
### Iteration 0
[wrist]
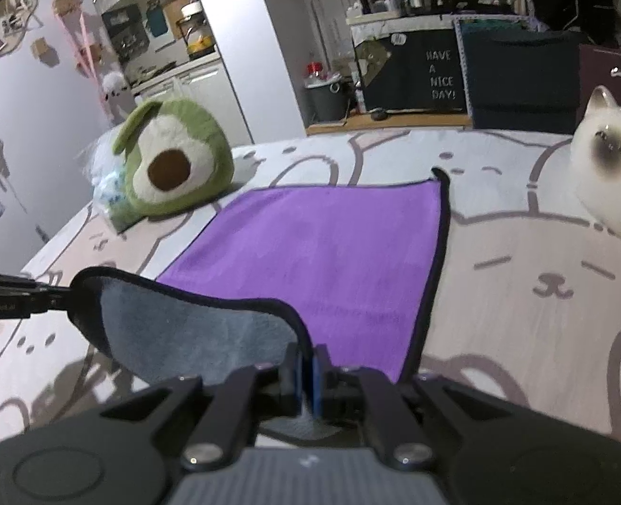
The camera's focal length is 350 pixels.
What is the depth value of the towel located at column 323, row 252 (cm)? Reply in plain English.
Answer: Measured from the camera, the towel located at column 323, row 252 is 33.4 centimetres away.
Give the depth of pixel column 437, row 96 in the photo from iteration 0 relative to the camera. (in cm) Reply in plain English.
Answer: Pixel column 437, row 96 in the photo from iteration 0 sits 179.8 centimetres from the camera.
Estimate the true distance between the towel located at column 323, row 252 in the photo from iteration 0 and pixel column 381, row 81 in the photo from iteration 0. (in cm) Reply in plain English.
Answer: The 3D distance between the towel located at column 323, row 252 in the photo from iteration 0 and pixel column 381, row 81 in the photo from iteration 0 comes to 189.9 centimetres.

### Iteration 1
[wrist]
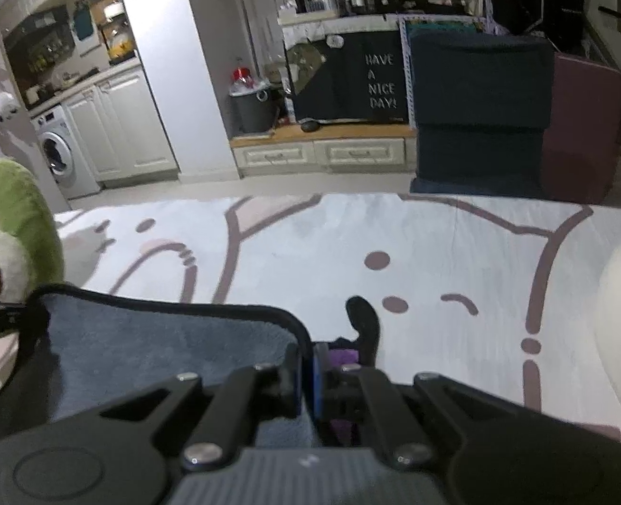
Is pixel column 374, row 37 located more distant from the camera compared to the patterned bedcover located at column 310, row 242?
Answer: Yep.
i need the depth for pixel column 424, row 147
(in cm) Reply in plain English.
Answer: The camera is separated from pixel column 424, row 147 by 87.2 centimetres.
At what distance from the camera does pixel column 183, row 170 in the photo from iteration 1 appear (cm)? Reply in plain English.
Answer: By my estimate, pixel column 183, row 170 in the photo from iteration 1 is 217.6 centimetres from the camera.
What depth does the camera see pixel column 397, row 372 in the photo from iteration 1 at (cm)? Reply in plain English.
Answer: Pixel column 397, row 372 in the photo from iteration 1 has a depth from the camera of 18.9 centimetres.
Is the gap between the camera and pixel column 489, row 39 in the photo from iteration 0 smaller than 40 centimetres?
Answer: Nope.
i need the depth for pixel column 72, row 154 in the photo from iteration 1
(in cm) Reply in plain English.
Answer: The z-distance from the camera to pixel column 72, row 154 in the photo from iteration 1 is 225.4 centimetres.
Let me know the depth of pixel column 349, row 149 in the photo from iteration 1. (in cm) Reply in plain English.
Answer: The depth at pixel column 349, row 149 in the photo from iteration 1 is 181.9 centimetres.
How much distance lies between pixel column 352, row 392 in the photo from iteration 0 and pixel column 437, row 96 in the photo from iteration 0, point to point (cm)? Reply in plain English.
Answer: From pixel column 352, row 392 in the photo from iteration 0 to pixel column 437, row 96 in the photo from iteration 0 it is 207.6 centimetres.
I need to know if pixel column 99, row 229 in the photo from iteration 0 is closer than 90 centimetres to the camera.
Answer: Yep.
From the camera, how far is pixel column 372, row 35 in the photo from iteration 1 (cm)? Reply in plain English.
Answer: Along the camera's viewing axis, pixel column 372, row 35 in the photo from iteration 1 is 146.1 centimetres out.
